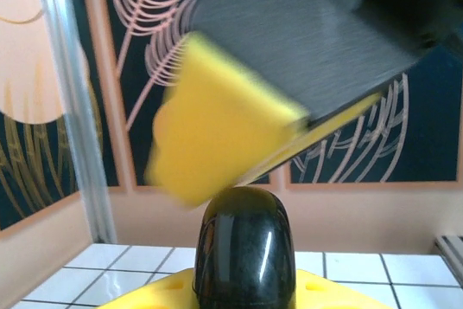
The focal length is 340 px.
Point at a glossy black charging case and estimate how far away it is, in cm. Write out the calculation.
Pixel: (243, 265)
Endpoints: (193, 277), (295, 277)
Apparent size = 295 - 193 = 102 px
True size ≈ 2.1 cm
Distance from the camera = focal length * true size / apparent size = 340 * 2.1 / 102 = 7.0 cm
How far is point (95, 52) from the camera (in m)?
0.717
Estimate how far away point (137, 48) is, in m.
0.696
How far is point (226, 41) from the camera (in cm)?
7.3
